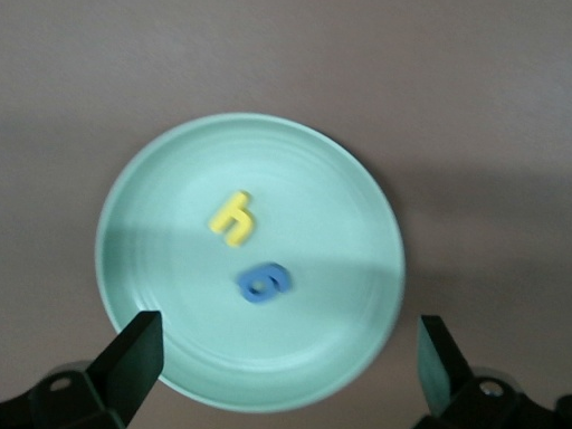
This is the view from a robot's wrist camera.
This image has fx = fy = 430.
Query: Please say if the blue lowercase letter at (263, 282) is on the left or right of the tool.
Result: Looks like left.
Query: how far is the blue lowercase letter at (263, 282) in front of gripper along the direction its pointing
Result: 5.3 inches in the pointing direction.
